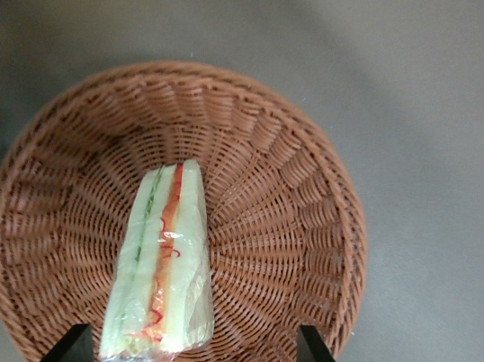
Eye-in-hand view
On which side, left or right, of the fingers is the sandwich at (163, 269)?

left

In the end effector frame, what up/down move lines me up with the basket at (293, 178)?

0.064 metres up

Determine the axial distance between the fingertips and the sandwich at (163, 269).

roughly 0.055 metres

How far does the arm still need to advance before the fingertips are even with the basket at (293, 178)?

roughly 0.129 metres

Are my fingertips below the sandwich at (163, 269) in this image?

yes

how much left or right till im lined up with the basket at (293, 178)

0.069 metres right

